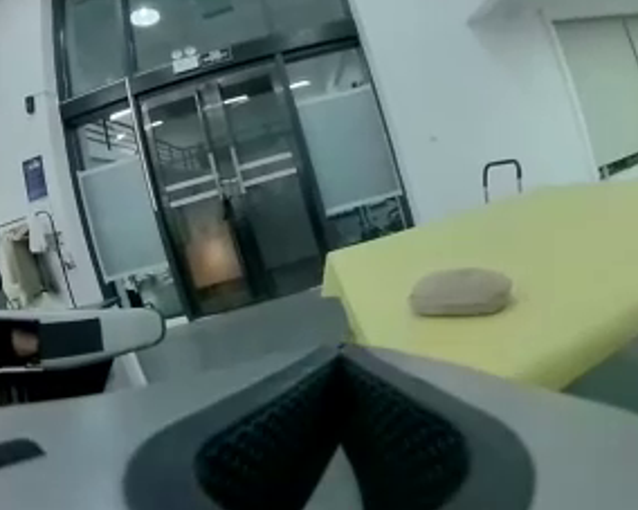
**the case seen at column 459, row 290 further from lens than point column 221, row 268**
No.

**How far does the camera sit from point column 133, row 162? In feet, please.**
About 11.4 feet from the camera.

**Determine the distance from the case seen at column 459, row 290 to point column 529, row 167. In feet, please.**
Somewhere around 11.5 feet.

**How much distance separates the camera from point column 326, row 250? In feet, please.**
Somewhere near 11.7 feet.

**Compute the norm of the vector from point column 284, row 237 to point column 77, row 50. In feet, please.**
Around 11.4 feet.

